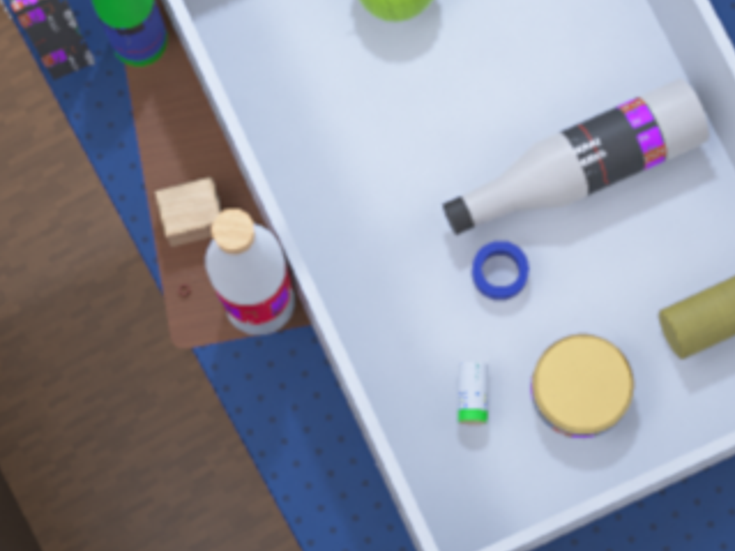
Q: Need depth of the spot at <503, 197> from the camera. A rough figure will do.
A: 1.5 m
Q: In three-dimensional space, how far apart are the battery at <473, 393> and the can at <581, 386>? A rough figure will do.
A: 0.1 m
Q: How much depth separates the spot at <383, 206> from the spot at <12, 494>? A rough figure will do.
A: 0.7 m
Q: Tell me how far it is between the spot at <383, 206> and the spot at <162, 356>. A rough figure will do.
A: 0.8 m
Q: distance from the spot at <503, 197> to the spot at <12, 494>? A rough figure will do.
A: 1.0 m
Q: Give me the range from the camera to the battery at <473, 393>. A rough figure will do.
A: 1.5 m
